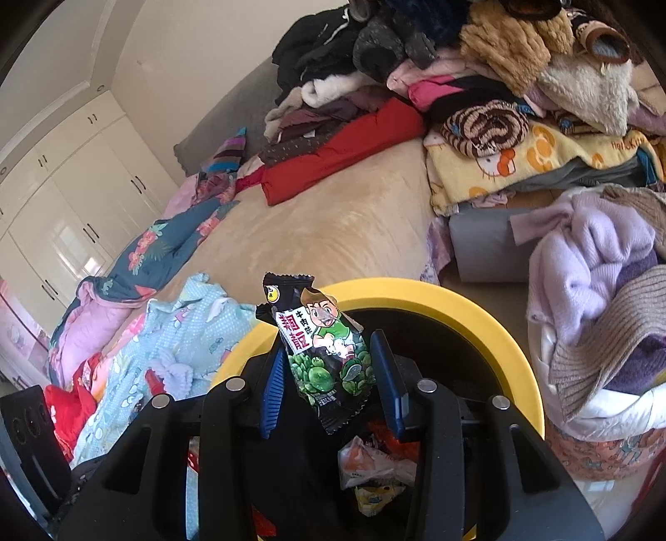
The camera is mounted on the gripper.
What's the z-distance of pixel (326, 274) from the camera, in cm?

38.2 cm

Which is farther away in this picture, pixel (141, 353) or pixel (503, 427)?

pixel (141, 353)

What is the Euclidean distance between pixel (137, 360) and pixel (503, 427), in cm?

68.2 cm

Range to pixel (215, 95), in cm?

148.3 cm

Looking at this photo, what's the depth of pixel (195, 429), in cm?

6.2 cm

